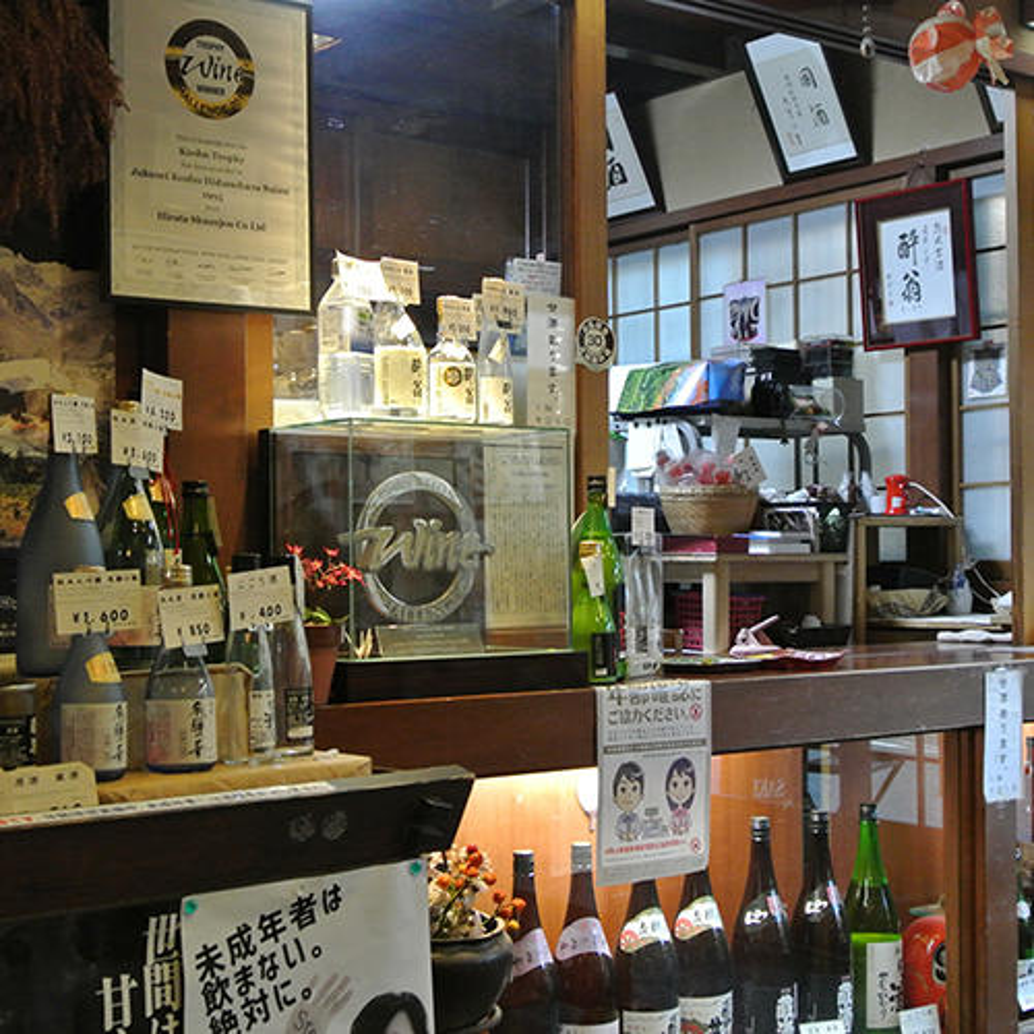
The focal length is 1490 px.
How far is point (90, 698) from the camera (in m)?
1.57
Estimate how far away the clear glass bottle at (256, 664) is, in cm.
173.6
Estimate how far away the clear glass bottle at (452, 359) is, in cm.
229.9
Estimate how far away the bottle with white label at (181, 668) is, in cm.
163.5
